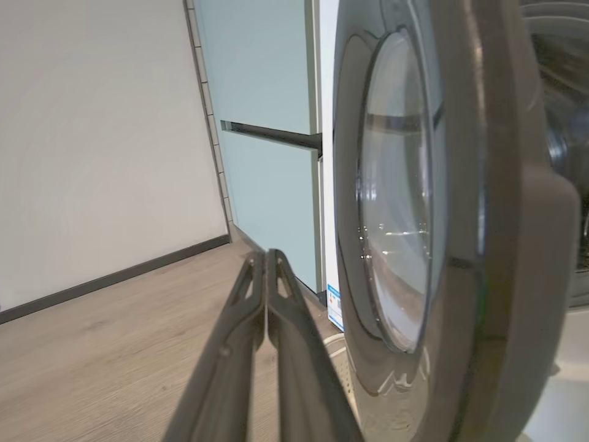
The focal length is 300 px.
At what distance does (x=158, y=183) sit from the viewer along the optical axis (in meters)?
1.06

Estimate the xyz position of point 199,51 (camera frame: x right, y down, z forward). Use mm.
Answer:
(-319, -566, 967)

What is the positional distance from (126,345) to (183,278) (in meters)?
0.32

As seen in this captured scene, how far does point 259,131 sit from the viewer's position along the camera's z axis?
0.82m

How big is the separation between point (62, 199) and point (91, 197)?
0.09m

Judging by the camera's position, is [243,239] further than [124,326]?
Yes

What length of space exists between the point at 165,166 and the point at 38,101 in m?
0.41

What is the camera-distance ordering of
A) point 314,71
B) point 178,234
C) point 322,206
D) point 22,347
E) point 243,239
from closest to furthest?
point 314,71
point 322,206
point 22,347
point 178,234
point 243,239

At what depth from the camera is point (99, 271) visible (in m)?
1.06

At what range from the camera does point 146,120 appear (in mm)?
967

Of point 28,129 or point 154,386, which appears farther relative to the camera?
point 28,129

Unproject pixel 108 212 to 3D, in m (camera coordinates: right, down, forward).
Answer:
(-0.661, -0.029, 1.005)

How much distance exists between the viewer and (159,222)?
1.11m

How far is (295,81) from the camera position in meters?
0.59

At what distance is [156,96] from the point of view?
3.140ft

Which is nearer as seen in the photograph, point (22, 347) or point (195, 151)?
point (22, 347)

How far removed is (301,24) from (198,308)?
81.1 centimetres

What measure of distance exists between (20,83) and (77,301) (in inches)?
27.93

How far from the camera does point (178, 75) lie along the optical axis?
0.97 metres

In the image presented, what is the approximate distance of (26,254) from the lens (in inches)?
36.04

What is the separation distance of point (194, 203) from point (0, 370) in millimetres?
761

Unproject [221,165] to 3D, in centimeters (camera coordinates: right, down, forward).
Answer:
(-29.0, -21.9, 116.3)

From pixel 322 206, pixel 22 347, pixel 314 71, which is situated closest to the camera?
pixel 314 71
